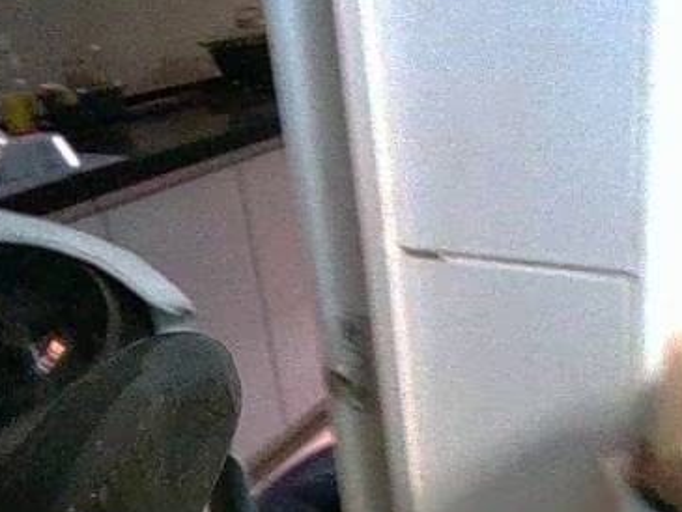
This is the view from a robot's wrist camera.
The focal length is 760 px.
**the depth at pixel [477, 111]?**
15.1 in

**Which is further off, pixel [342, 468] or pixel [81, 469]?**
pixel [342, 468]

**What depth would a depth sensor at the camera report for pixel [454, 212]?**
16.6 in

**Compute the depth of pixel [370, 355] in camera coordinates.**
18.7 in

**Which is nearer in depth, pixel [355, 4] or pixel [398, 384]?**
pixel [355, 4]

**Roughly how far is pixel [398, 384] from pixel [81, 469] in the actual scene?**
16.3 in

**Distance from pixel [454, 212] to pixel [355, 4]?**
4.8 in

